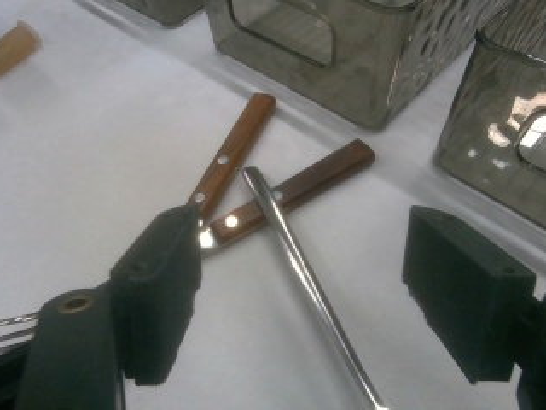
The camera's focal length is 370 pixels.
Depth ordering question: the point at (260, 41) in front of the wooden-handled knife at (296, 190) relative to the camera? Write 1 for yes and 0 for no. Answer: 0
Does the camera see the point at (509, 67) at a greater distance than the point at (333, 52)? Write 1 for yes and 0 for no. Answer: 0
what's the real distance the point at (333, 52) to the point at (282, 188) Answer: I'd say 78 mm.
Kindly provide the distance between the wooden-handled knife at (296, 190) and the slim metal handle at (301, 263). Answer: Straight line: 40 mm.
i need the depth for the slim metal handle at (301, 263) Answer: It's roughly 177 mm from the lens.
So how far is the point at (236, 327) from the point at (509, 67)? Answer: roughly 154 mm
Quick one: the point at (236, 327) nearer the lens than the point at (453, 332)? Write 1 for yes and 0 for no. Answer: 0
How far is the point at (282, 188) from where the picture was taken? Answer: It's about 196 mm away.
